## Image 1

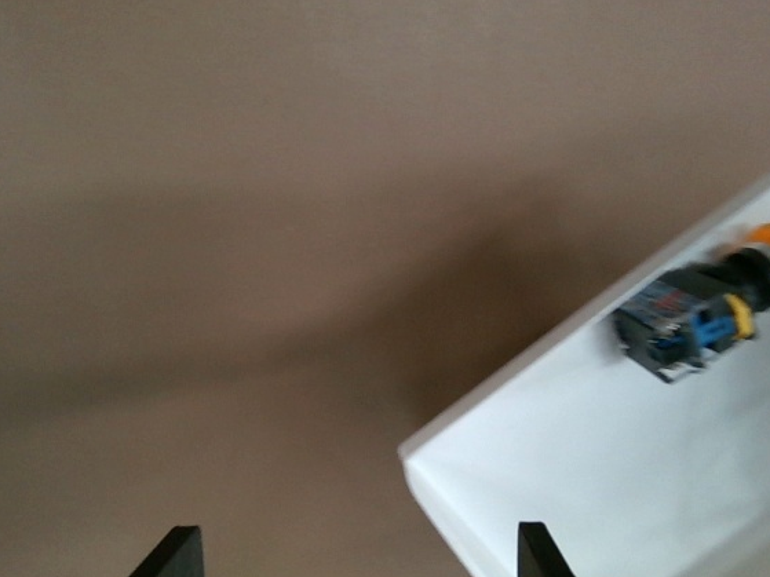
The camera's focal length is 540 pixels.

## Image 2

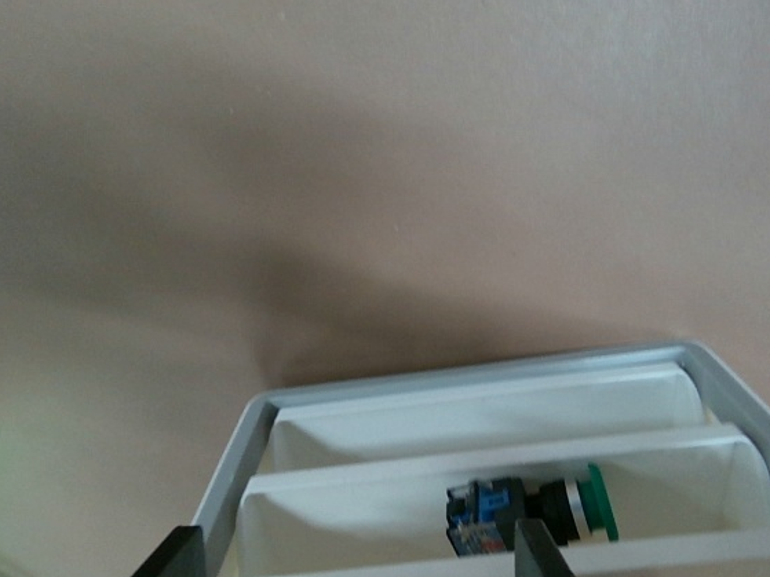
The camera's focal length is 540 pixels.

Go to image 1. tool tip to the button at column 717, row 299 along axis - 9.4 cm
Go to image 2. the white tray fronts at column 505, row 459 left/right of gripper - Right
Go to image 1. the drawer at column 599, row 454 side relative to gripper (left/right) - Right
